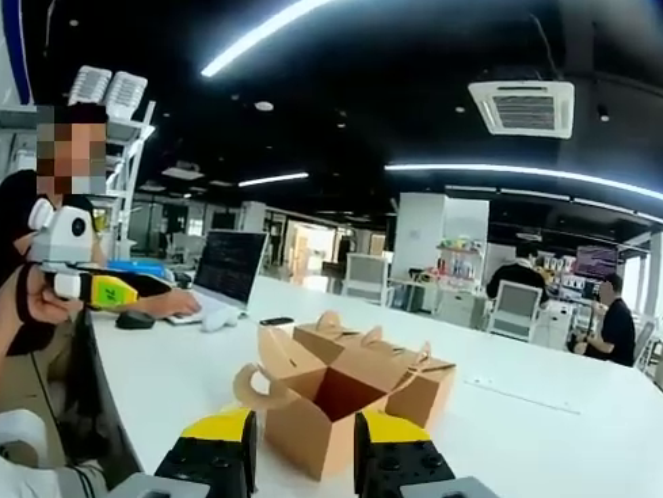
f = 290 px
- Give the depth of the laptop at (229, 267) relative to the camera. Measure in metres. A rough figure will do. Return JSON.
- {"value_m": 0.9}
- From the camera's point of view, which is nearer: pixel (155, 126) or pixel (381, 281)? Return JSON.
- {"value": "pixel (381, 281)"}
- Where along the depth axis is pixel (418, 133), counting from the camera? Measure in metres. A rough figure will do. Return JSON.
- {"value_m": 3.3}
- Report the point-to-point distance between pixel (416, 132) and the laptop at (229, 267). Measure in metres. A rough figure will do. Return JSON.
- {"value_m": 3.2}
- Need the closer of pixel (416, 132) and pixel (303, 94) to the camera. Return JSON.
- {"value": "pixel (303, 94)"}
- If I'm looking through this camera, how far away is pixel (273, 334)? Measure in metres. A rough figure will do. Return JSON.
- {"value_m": 0.4}
